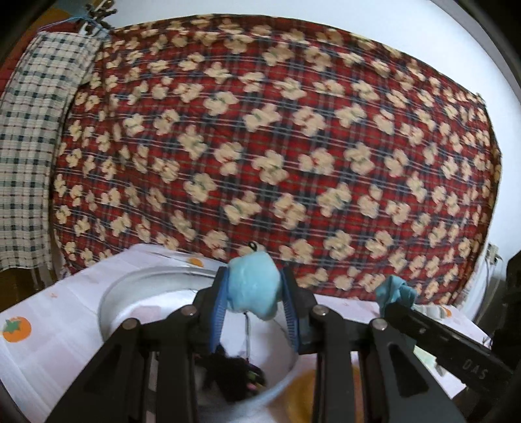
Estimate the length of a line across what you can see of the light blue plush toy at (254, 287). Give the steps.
Actual size ≈ 3.9 cm
Edge pixels: (254, 314), (255, 251)
Size in pixels = √((255 − 254)² + (314 − 251)²) = 63 px
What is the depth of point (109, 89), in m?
0.404
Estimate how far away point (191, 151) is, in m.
0.427
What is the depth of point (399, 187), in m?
0.398
